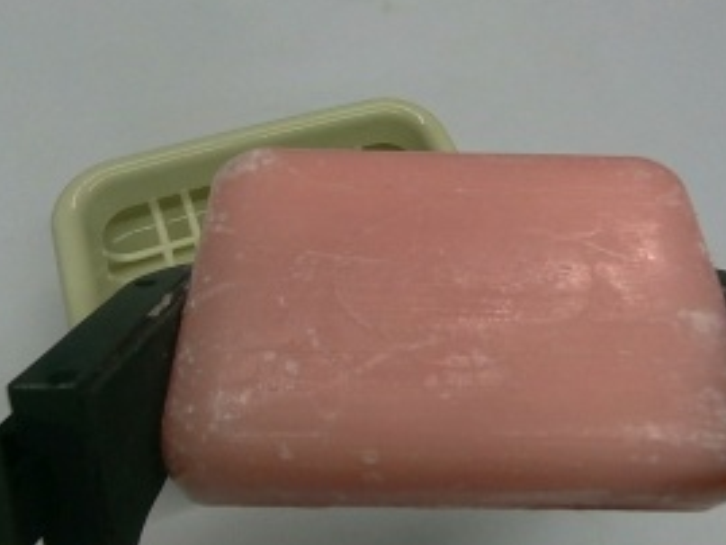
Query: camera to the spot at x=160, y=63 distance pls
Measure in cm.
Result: Roughly 24.1 centimeters from the viewpoint.
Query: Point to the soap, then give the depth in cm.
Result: x=462, y=330, 7.3 centimeters
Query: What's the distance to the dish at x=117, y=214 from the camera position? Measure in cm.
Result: It's about 18.0 centimeters away.
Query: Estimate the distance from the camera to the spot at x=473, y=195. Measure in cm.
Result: That's 8.4 centimeters.
